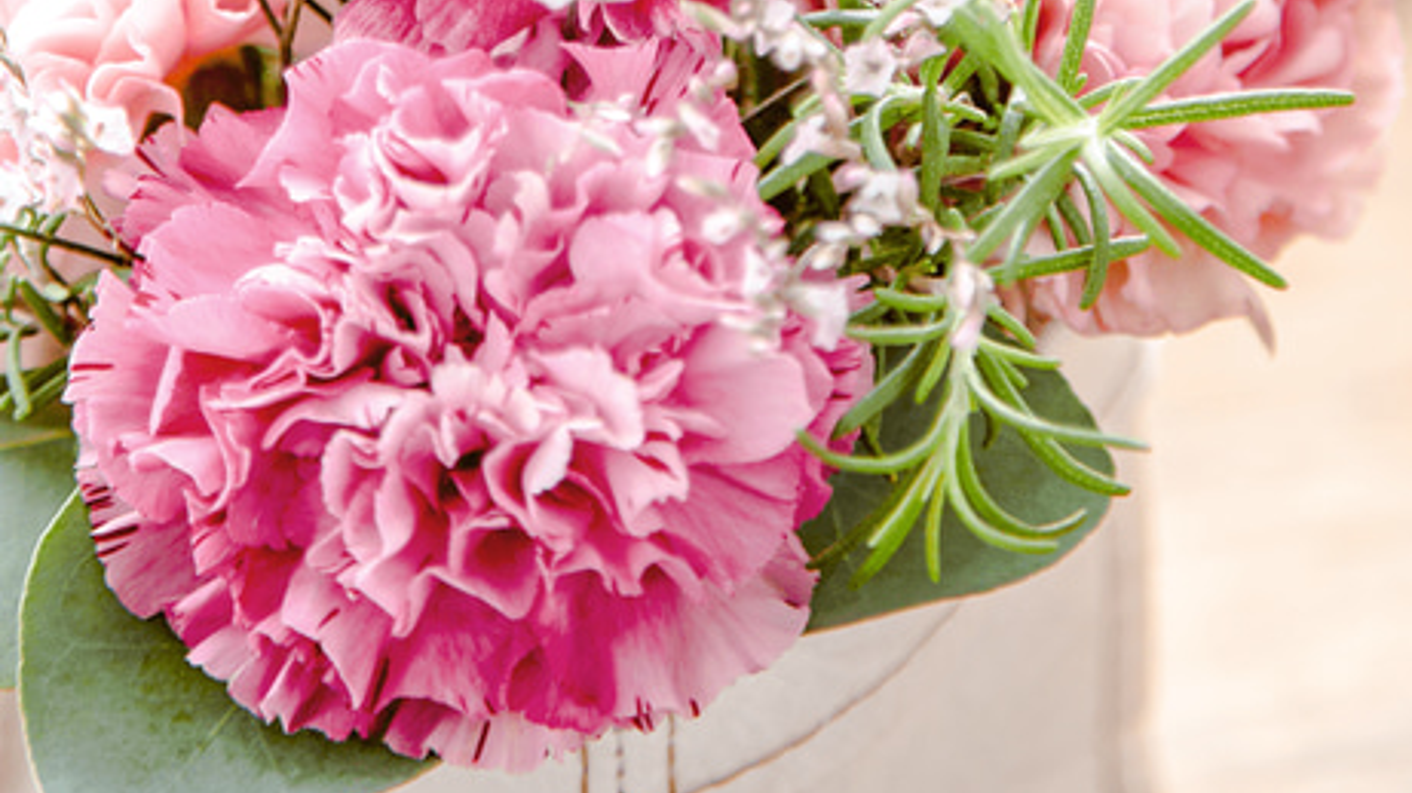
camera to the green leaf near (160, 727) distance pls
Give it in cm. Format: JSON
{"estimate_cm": 27}

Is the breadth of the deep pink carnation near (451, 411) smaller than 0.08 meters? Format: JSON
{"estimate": true}

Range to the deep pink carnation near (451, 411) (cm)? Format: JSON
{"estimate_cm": 25}

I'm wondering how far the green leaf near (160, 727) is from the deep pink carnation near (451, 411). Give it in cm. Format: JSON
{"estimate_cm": 4}

